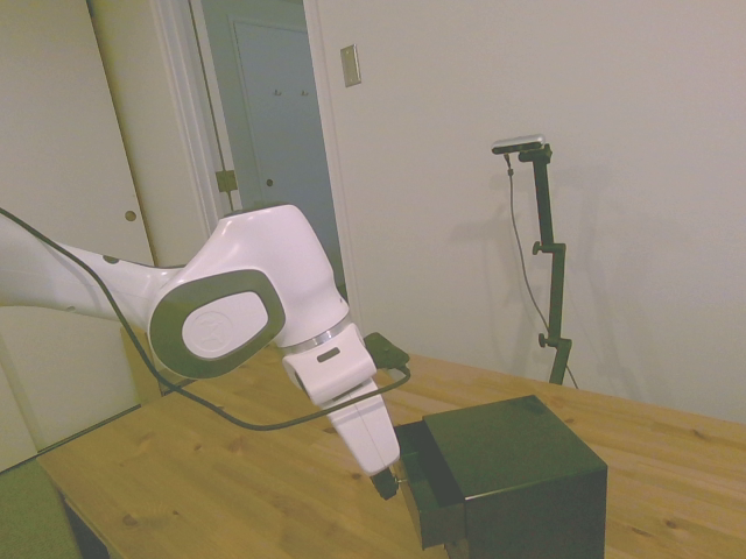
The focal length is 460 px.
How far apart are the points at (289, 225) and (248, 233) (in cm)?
3.7
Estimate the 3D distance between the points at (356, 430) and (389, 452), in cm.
3.8
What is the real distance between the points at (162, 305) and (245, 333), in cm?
6.8
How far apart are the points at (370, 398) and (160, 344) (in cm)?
17.9
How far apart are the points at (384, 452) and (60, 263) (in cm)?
33.8
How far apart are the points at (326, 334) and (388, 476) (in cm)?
18.7
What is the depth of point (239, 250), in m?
0.40
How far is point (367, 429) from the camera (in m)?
0.40
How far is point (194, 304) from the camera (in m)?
0.36
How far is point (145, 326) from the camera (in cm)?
46.0
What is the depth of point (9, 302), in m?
0.39
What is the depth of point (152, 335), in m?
0.37
